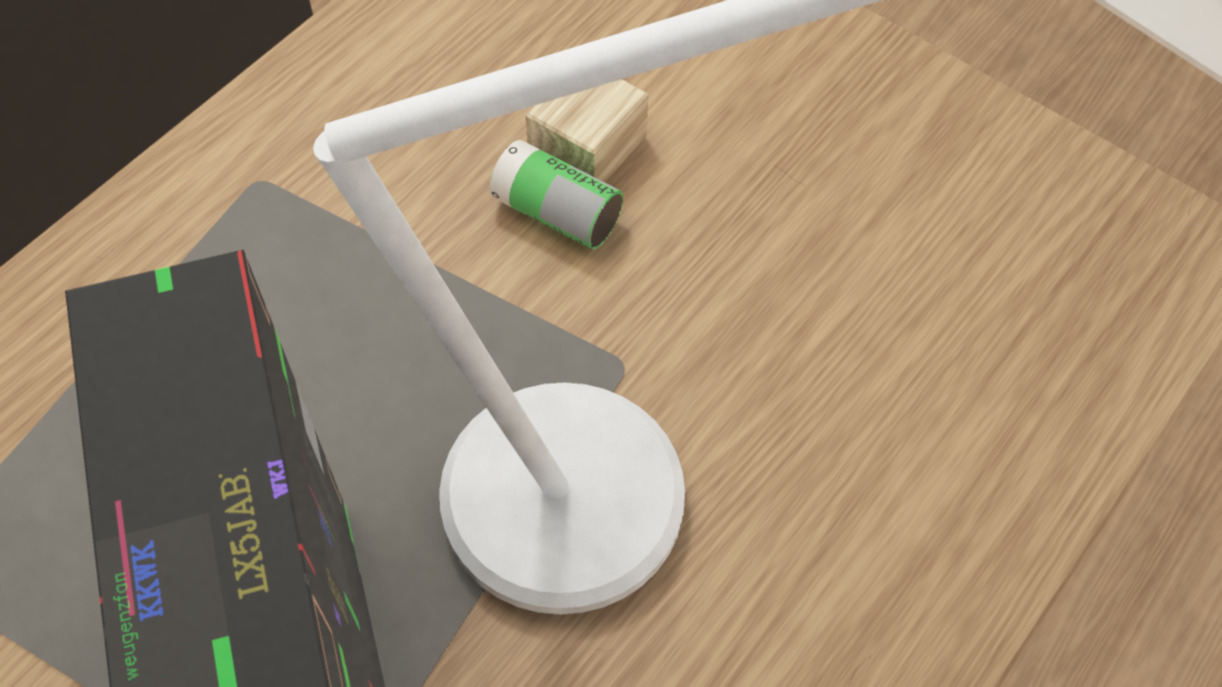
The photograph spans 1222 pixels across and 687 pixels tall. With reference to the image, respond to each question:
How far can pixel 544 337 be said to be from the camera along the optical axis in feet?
2.169

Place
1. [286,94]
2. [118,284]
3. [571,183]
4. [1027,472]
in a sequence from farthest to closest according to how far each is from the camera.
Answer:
[286,94]
[571,183]
[1027,472]
[118,284]

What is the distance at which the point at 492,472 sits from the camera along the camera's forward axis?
23.78 inches

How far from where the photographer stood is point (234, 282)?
1.392 ft

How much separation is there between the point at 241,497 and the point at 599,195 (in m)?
0.320

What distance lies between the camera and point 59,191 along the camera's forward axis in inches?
44.61

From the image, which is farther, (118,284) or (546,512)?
(546,512)

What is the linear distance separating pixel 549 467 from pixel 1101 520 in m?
0.257

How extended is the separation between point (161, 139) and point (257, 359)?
1.175ft

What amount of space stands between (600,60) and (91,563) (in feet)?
1.227

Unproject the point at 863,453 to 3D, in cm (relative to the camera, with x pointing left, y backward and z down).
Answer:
(-11.9, -63.2, 5.2)

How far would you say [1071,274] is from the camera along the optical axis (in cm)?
68.5

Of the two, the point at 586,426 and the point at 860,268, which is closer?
the point at 586,426

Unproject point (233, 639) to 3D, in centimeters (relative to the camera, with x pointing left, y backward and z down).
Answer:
(10.3, -36.6, 8.1)

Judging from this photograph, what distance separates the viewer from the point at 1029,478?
2.057 feet

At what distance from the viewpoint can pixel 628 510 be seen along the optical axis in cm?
59.6

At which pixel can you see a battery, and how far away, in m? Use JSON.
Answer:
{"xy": [556, 194], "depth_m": 0.669}

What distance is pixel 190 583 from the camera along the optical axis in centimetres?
37.4
